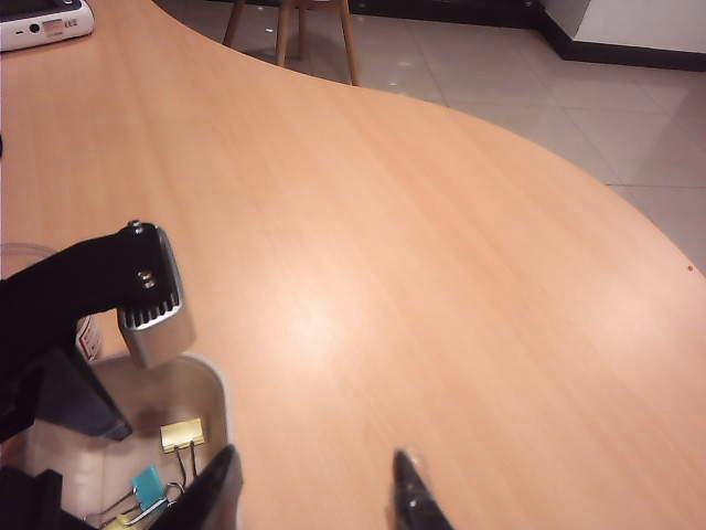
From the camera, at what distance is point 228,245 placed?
48.1 cm

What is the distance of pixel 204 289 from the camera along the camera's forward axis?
440 millimetres

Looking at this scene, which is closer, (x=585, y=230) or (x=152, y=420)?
(x=152, y=420)

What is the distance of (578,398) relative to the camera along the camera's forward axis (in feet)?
1.378

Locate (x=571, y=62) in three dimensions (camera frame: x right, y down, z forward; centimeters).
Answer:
(122.7, -115.9, 291.0)

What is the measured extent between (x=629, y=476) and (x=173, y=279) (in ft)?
1.190

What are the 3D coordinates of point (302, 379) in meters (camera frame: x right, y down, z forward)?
(-0.044, 0.091, 0.393)

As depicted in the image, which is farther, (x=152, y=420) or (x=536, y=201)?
(x=536, y=201)

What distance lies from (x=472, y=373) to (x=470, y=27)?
3147mm

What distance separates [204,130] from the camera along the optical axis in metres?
0.609

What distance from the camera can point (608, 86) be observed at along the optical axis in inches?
107.56

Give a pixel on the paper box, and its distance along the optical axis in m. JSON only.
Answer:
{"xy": [214, 382], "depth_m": 0.333}

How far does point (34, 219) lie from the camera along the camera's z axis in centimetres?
46.8

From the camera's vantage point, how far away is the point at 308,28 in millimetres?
2755

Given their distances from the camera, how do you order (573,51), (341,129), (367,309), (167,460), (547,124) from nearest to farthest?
(167,460) → (367,309) → (341,129) → (547,124) → (573,51)

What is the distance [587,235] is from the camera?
57.6 cm

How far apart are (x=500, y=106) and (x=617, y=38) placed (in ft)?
3.368

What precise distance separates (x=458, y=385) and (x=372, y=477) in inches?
4.20
